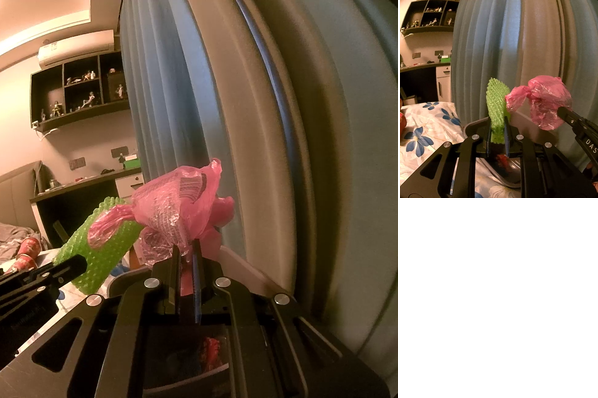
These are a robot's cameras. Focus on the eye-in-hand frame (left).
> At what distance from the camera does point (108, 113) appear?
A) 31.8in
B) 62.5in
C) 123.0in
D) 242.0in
B)
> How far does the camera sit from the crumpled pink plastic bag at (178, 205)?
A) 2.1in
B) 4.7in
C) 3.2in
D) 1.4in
B)
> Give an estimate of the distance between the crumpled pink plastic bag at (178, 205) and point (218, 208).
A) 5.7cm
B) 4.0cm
B)
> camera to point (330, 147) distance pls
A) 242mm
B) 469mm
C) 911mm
A)
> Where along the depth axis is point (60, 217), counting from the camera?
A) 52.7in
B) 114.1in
A)
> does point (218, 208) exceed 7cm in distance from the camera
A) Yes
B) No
A)
